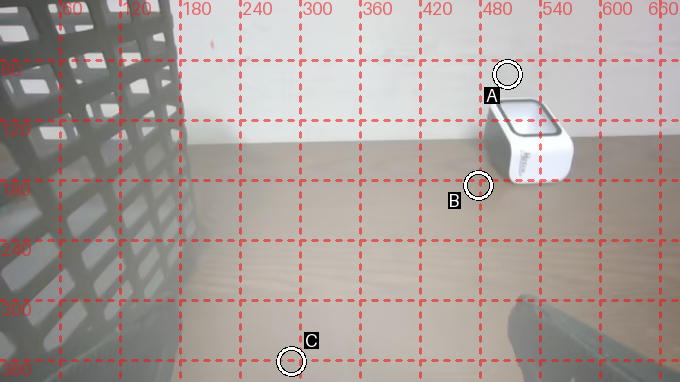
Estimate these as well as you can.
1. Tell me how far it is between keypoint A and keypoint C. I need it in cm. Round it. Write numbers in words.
Fifty-six centimetres.
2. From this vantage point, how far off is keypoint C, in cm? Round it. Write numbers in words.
Twenty-six centimetres.
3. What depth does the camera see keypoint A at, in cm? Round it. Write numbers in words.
Fifty-eight centimetres.
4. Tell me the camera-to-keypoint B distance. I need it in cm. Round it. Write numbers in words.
Forty-nine centimetres.
